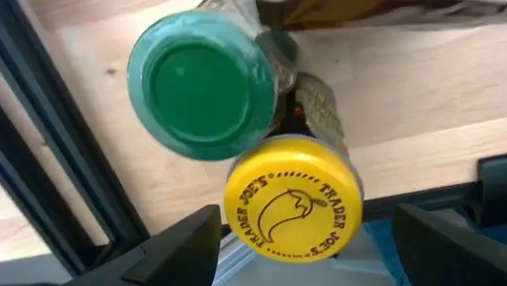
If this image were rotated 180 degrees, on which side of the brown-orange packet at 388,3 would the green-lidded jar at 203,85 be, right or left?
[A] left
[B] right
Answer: B
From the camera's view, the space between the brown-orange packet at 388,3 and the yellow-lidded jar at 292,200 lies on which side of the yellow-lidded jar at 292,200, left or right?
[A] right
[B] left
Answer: A
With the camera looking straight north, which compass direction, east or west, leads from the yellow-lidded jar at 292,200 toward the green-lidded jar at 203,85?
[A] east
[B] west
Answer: B
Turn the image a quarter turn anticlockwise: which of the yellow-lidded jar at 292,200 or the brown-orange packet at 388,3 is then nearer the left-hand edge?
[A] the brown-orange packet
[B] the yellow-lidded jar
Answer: A
